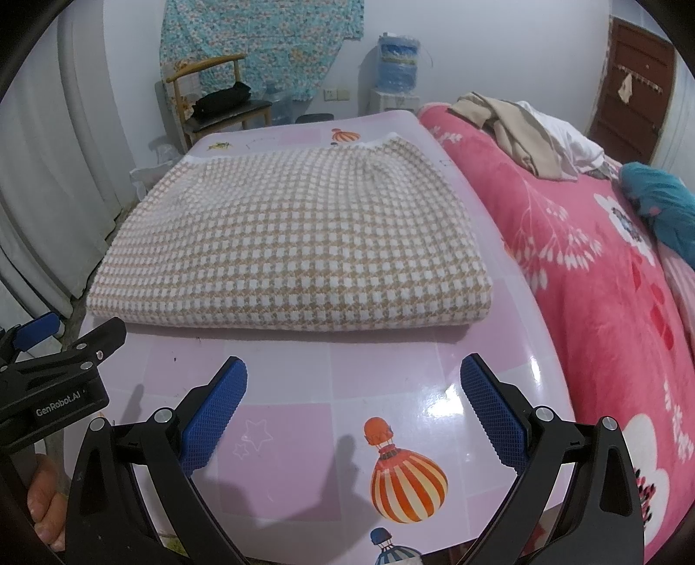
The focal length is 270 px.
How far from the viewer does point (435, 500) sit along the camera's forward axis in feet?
0.45

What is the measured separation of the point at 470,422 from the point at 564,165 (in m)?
0.52

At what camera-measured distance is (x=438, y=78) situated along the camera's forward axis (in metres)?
1.27

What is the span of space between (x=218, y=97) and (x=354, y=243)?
1166 millimetres

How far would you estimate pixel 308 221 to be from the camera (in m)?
0.23

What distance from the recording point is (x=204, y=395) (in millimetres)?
74

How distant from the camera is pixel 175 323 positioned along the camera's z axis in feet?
0.64

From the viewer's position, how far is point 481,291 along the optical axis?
18.8 cm

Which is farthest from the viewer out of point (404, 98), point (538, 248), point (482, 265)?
point (404, 98)

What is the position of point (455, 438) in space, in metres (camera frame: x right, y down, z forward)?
(0.074, 0.111, 0.164)

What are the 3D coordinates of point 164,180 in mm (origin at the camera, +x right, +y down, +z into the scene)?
(-276, -156, 295)

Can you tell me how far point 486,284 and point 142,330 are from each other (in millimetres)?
322

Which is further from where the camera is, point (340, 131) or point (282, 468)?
point (340, 131)

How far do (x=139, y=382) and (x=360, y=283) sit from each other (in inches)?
8.71

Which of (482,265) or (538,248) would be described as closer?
(482,265)

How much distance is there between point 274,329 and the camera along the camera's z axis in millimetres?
207

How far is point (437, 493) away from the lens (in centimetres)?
14.0
